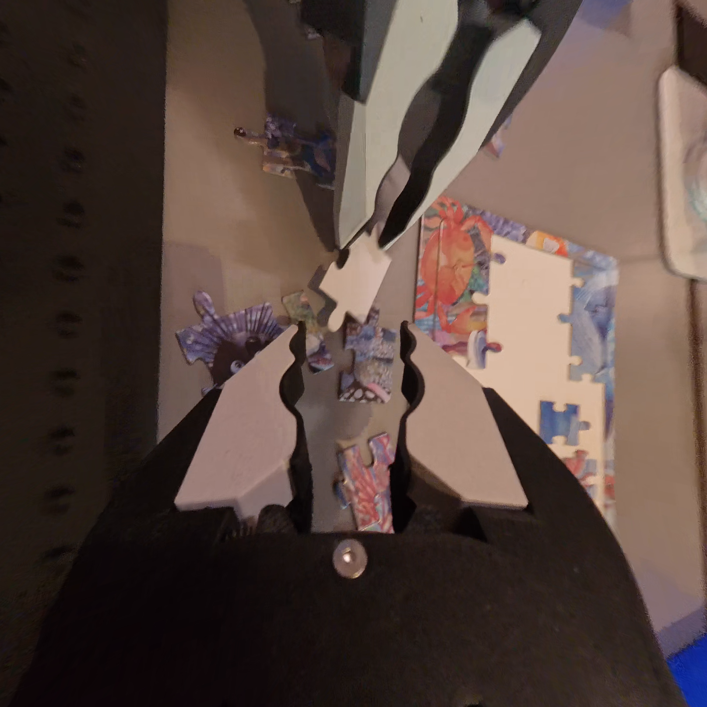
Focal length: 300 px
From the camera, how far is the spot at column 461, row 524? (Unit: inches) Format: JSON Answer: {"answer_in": 2.6}
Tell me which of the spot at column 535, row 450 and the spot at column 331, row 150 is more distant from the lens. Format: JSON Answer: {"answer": "spot at column 331, row 150"}
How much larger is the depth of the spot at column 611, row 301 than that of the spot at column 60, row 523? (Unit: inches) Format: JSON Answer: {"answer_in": 6.5}
